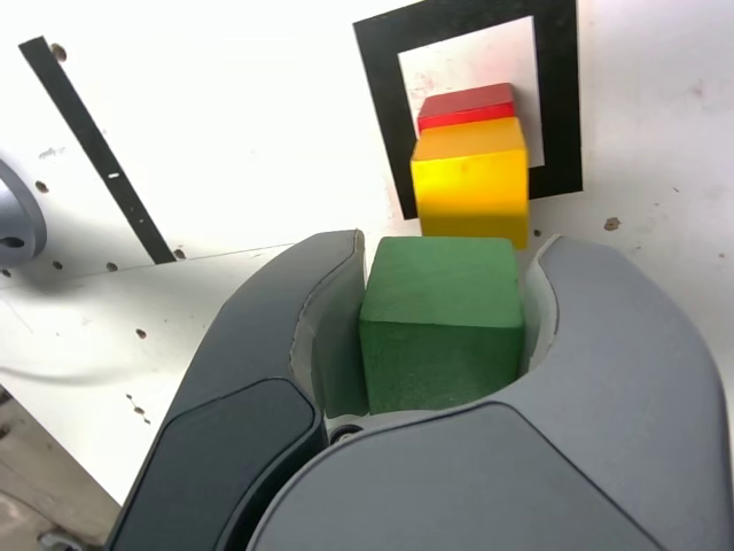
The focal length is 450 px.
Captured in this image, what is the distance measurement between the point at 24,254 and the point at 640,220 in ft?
1.352

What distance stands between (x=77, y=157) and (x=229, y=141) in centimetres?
11.1

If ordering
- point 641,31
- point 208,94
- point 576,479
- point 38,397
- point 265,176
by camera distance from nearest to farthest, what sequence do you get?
point 576,479, point 641,31, point 208,94, point 265,176, point 38,397

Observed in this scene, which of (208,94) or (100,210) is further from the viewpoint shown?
(100,210)

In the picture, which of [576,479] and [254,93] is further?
[254,93]

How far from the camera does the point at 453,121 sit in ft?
0.624

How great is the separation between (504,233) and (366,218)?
0.116 metres

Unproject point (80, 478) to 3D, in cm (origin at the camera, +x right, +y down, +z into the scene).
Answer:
(-161.6, 115.4, 253.5)

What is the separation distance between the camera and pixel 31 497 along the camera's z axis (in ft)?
8.846

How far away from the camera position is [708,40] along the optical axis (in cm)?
18.9

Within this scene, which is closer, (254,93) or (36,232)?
(254,93)

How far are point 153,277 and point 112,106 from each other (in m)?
0.125

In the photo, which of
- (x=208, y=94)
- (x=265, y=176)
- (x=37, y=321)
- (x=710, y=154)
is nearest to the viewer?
(x=710, y=154)

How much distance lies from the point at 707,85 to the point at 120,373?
1.549 ft

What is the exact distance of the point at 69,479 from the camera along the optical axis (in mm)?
2550

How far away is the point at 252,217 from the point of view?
0.287 m

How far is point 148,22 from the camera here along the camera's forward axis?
23.1cm

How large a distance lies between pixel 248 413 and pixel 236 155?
0.728 feet

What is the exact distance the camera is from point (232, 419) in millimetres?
70

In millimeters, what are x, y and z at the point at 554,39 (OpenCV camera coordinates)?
(86, -106, 199)

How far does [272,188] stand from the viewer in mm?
272

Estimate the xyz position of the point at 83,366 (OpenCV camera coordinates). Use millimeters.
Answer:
(-267, 86, 422)

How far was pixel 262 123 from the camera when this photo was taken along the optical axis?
0.819ft
